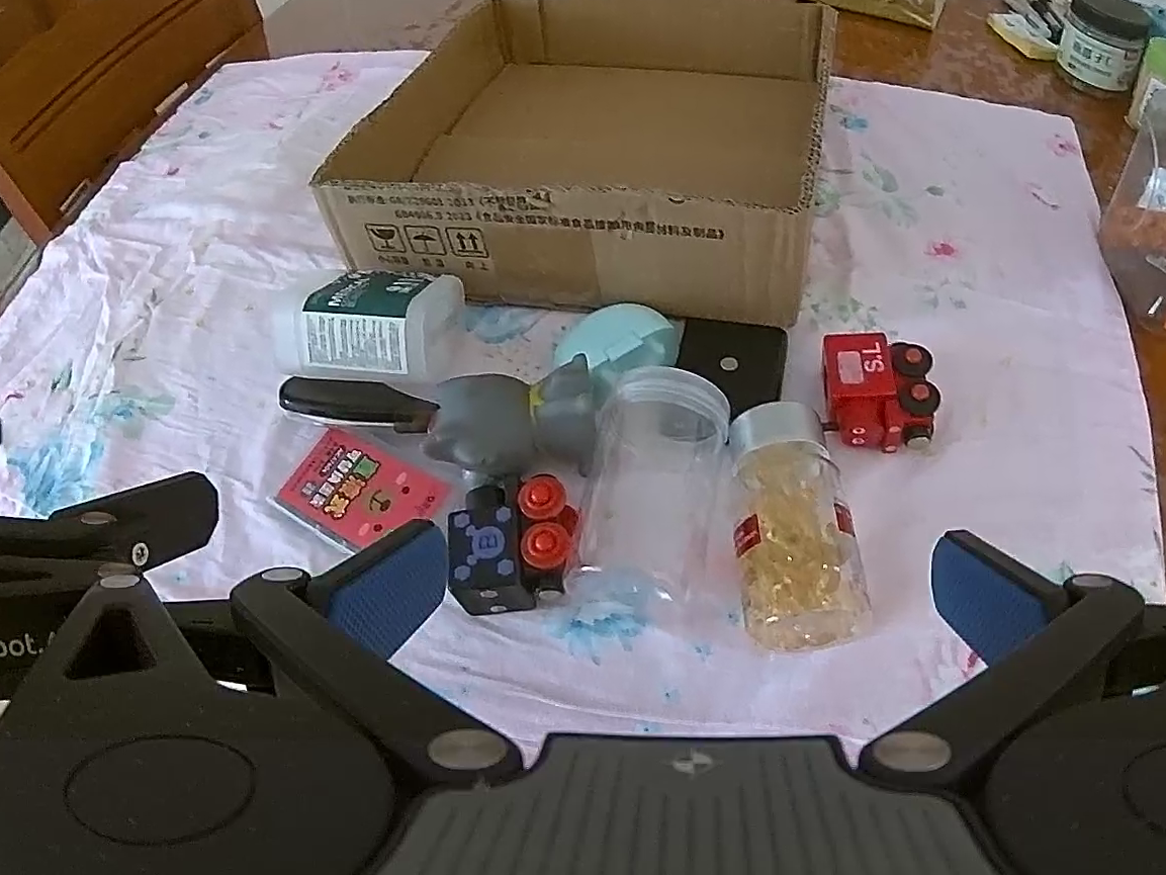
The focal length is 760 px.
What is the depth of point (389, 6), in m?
0.664
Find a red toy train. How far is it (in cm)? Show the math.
Position in the image: (882, 400)
Opposite edges: (879, 333), (884, 450)
Size in the image = √((884 − 879)² + (450 − 333)²) = 117 px
Actual size ≈ 5.3 cm
Depth = focal length × actual size ÷ size in the image = 760 × 5.3 ÷ 117 = 34.4 cm
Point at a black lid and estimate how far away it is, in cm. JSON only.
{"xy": [1118, 16], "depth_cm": 49.2}
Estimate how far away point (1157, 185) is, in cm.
34.6
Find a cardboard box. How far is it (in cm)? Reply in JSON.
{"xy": [585, 149], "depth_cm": 45.4}
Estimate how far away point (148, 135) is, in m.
0.535
